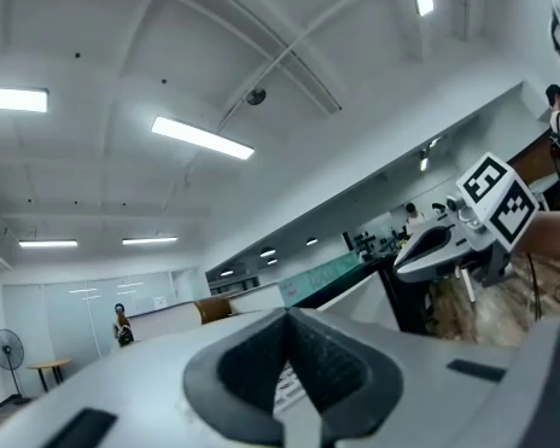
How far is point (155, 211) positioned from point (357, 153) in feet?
15.067

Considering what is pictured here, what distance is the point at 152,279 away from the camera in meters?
4.067

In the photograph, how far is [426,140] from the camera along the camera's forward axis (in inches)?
77.97

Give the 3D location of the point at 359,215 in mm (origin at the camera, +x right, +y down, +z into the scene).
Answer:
(1983, -207, 4319)

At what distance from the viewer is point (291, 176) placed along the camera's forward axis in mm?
3375

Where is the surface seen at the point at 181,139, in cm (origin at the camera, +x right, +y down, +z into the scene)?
(-100.4, -85.0, 162.4)

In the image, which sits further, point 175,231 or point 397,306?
point 175,231

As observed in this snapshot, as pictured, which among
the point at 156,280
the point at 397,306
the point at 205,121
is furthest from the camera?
the point at 156,280

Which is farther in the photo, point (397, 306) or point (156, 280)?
point (156, 280)

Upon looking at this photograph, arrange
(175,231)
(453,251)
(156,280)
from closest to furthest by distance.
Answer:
(453,251), (156,280), (175,231)

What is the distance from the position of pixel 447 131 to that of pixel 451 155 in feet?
7.554

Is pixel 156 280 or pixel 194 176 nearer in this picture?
pixel 194 176

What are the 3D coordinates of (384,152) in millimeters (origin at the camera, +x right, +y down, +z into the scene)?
(1559, -1067, 2371)

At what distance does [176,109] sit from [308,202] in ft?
8.423

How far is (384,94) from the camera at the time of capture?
216.7 centimetres

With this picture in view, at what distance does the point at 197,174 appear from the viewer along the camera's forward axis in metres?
3.455

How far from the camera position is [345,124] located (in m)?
2.621

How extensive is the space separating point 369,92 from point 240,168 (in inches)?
111.48

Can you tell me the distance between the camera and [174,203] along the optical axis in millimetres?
4056

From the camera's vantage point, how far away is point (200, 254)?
17.979ft

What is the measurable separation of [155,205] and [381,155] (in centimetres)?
481.7

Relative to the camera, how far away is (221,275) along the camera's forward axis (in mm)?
5458

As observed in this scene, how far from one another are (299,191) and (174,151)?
7.645 ft
